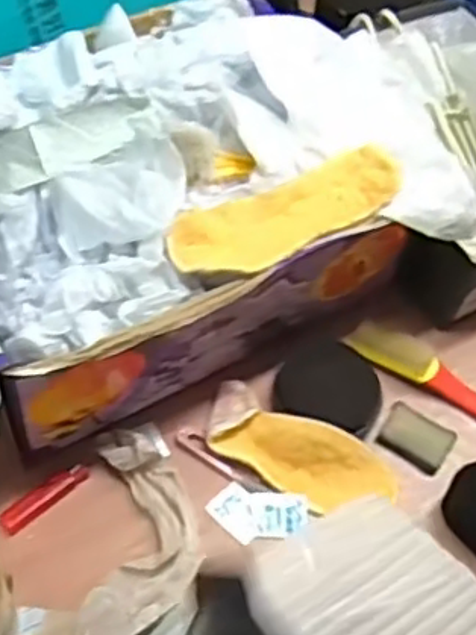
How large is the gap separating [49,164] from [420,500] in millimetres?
409

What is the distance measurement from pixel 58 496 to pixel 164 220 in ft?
0.780

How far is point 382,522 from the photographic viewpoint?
60.6 cm

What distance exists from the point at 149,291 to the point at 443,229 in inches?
9.65

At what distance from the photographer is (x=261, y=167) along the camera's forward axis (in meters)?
0.718

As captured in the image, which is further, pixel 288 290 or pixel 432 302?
pixel 432 302

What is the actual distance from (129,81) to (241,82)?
101 millimetres

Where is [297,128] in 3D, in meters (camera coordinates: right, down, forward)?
(0.050, -0.158, 0.730)

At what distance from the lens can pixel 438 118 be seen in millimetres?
917

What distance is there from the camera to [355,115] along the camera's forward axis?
2.372 feet

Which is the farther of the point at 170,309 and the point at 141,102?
the point at 141,102

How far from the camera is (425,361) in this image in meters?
0.767

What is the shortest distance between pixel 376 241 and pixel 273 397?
159mm

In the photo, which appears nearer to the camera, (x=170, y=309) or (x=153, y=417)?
(x=170, y=309)

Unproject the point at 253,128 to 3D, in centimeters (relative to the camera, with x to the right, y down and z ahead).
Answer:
(1.3, -15.8, 72.7)

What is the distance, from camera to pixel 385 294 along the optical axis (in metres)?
0.803

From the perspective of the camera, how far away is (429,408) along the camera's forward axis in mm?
762

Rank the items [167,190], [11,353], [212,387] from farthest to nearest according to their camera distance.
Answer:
[212,387]
[167,190]
[11,353]

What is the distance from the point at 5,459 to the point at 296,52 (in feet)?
1.346

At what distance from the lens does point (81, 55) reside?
0.739m

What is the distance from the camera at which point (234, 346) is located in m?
0.732

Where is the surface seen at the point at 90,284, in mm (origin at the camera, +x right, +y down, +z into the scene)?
(-106, -24, 610)

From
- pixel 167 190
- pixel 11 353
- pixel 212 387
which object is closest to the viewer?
pixel 11 353
